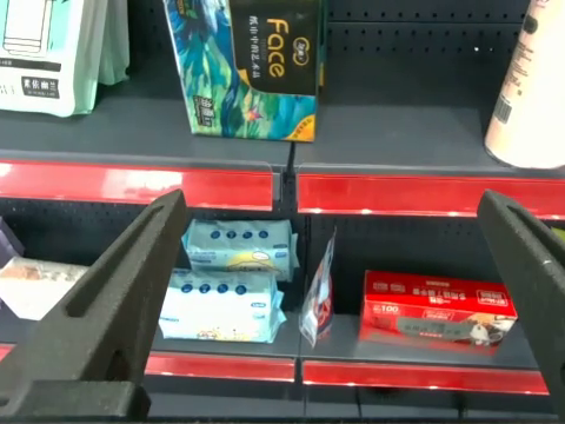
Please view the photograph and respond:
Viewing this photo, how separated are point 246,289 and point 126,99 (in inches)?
13.46

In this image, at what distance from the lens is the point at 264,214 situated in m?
0.76

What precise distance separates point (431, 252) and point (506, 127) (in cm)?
43.4

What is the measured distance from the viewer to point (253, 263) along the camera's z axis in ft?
2.38

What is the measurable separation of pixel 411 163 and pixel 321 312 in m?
0.31

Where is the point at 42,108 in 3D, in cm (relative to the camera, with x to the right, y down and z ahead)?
(-27.7, -11.9, 47.0)

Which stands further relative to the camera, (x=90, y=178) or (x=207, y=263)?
(x=207, y=263)

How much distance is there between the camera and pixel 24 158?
1.373 ft

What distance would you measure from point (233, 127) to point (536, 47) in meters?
0.29

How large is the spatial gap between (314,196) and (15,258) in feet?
2.04

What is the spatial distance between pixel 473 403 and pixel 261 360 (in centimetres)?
46.5

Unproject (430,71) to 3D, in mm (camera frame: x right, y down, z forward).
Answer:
(215, -204, 559)

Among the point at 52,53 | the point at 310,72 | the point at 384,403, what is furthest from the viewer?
the point at 384,403

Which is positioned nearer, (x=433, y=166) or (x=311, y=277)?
(x=433, y=166)

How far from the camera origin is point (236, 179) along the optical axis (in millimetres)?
396

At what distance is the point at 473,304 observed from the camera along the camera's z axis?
1.978 ft

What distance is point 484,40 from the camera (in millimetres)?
560

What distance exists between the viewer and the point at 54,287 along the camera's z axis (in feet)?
2.29

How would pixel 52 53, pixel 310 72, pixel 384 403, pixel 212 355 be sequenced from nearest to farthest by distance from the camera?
pixel 310 72
pixel 52 53
pixel 212 355
pixel 384 403

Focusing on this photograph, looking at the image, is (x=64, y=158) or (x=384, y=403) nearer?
(x=64, y=158)

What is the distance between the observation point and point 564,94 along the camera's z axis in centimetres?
32.7

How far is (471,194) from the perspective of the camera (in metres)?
0.38

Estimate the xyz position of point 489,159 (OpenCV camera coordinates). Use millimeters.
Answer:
(214, -54, 393)
